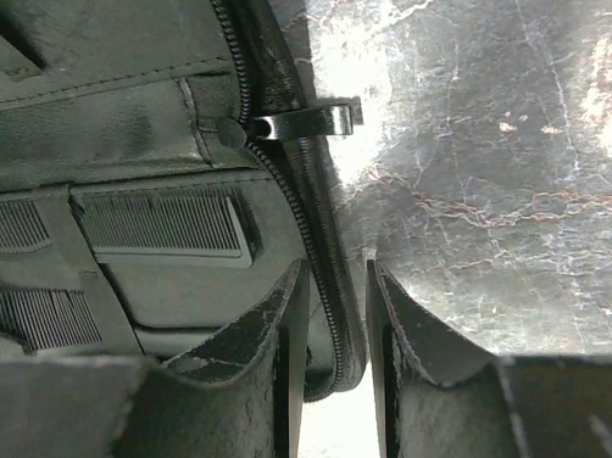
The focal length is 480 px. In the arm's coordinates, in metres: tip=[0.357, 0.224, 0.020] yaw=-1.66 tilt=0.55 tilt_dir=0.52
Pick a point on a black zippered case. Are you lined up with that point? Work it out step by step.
Black zippered case: pixel (131, 213)
Spot straight below the gripper: (337, 272)
Offset right in the picture ≈ -0.075 m
Offset up in the picture ≈ 0.010 m
Picture right, in the arm's axes = (cos(yaw), sin(yaw)) = (cos(-1.66), sin(-1.66)) = (-0.089, -0.996)
Picture up, in the arm's axes = (-sin(yaw), cos(yaw)) = (0.996, -0.089)
Move = offset right * picture right + offset up * picture up = -0.075 * (-0.089, -0.996) + 0.010 * (0.996, -0.089) = (0.017, 0.074) m
New position = tip + move = (0.357, 0.224) + (0.017, 0.074) = (0.374, 0.298) m
Length of the move = sqrt(0.017^2 + 0.074^2) = 0.076 m
Lined up (within 0.02 m)? 0.076 >= 0.02, so no
